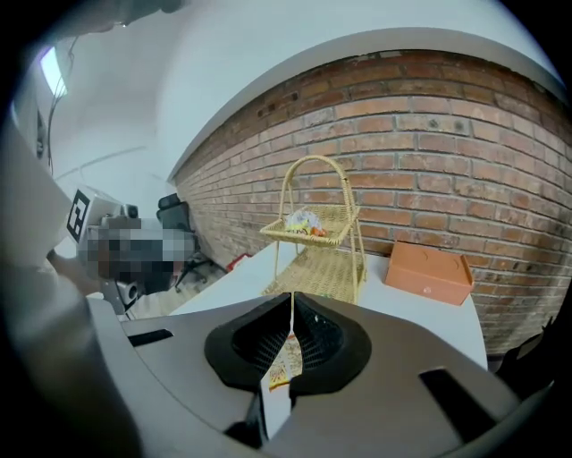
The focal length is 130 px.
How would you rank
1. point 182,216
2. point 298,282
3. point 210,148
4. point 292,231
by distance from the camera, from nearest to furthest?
point 292,231
point 298,282
point 210,148
point 182,216

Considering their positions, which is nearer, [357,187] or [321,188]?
[357,187]

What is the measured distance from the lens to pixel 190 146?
0.782 meters

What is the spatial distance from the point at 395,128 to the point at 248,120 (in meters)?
0.644

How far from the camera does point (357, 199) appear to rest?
0.438 m

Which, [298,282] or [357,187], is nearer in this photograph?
[298,282]

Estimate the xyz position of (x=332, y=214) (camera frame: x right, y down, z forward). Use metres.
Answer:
(0.106, -0.038, 0.352)

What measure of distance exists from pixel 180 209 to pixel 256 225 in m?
1.551

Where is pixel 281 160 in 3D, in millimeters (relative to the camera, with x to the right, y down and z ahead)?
(-52, -295, 550)

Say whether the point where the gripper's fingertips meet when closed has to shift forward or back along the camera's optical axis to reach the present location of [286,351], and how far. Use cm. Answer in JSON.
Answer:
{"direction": "forward", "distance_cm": 8.8}

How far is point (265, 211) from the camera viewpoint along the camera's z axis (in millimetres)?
729

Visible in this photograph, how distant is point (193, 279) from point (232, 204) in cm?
148.9

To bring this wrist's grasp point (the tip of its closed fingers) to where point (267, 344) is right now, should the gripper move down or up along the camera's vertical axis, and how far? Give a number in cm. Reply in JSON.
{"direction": "down", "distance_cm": 2.7}

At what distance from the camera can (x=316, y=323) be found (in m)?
0.076

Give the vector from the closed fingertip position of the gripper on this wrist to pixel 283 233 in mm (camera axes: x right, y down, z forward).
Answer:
(-9, -45, 119)

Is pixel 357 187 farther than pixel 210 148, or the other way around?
pixel 210 148

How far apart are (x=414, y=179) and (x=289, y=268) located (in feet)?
1.541

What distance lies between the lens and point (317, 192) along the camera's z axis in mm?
515

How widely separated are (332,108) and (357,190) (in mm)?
296

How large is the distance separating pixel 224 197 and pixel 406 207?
106.1cm

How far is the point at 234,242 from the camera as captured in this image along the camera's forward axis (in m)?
1.118

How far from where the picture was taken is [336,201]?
48.4 centimetres

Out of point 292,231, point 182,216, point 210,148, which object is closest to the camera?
point 292,231

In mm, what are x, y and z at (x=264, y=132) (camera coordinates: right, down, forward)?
(-129, -437, 536)

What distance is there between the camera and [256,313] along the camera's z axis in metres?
0.073

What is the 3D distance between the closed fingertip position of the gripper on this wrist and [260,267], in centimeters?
43.3

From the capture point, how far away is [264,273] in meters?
0.473
